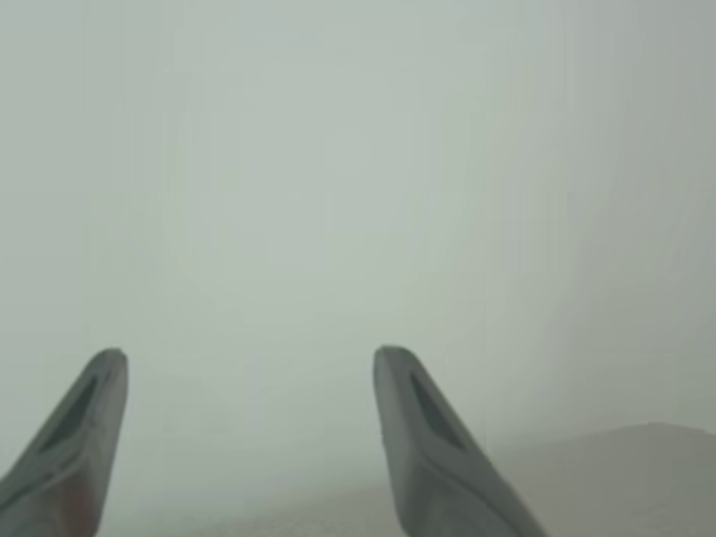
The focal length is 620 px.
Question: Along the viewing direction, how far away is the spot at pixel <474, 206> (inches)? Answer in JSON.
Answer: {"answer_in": 25.1}

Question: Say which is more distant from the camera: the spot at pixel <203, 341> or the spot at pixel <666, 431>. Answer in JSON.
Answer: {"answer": "spot at pixel <666, 431>"}

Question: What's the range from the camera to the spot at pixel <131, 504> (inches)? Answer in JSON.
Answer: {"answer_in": 19.9}

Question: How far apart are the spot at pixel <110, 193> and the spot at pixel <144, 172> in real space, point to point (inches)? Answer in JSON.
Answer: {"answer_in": 1.2}

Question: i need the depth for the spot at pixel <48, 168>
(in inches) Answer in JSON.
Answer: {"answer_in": 16.6}

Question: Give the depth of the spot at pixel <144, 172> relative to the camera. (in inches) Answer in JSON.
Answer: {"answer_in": 18.1}

